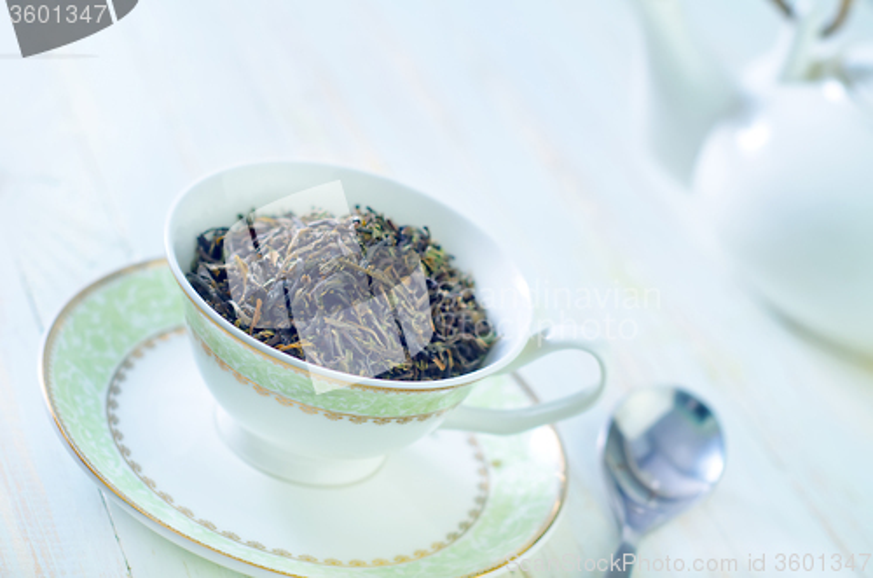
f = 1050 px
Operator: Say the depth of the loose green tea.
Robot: 27.7 cm
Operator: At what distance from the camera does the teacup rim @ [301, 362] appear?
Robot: 25.2 cm
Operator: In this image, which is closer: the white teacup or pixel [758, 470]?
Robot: The white teacup
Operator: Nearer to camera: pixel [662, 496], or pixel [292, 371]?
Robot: Pixel [292, 371]
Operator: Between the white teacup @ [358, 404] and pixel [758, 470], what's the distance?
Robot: 16.3 cm
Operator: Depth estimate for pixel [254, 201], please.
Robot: 30.7 cm
